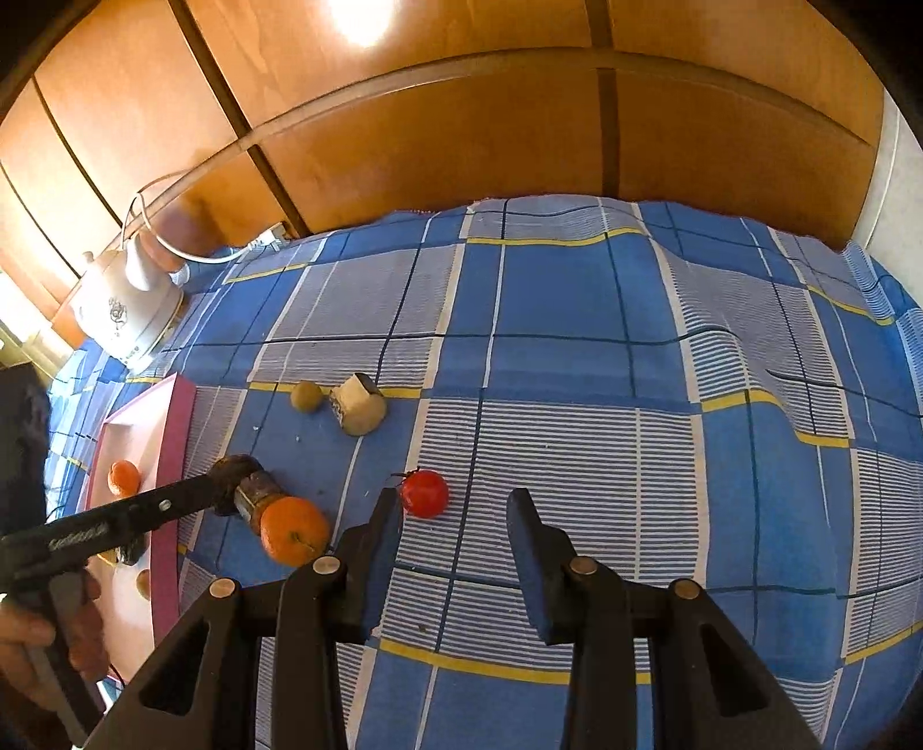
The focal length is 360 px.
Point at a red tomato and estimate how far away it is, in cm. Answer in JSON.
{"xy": [424, 490], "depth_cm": 18.0}
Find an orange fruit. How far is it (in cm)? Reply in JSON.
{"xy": [293, 527], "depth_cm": 17.1}
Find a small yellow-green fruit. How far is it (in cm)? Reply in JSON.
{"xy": [306, 394], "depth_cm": 23.8}
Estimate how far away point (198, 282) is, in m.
0.442
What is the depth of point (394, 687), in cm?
14.3
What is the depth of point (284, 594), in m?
0.066
